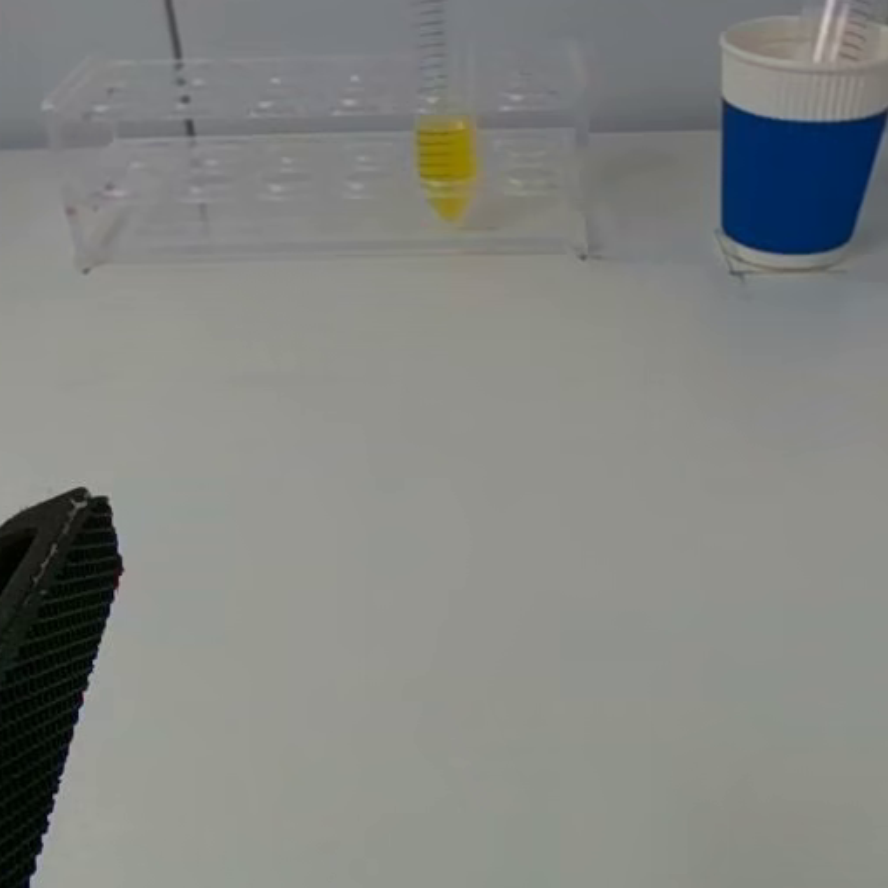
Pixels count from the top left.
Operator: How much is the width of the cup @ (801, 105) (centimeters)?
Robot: 6.2 cm
